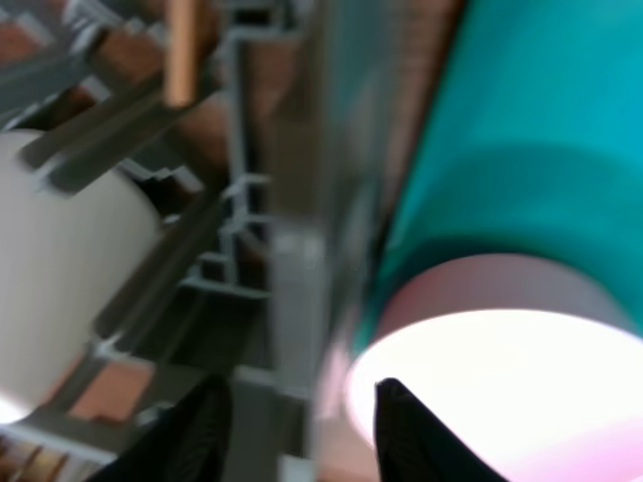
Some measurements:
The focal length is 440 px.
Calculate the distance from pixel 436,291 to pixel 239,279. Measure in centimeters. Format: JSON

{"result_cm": 9.3}

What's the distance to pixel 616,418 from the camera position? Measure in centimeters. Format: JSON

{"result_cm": 16.5}

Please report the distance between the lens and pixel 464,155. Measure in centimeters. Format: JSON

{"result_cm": 16.3}

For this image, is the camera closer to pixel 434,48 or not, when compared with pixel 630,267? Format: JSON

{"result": true}

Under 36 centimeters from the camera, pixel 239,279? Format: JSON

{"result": true}

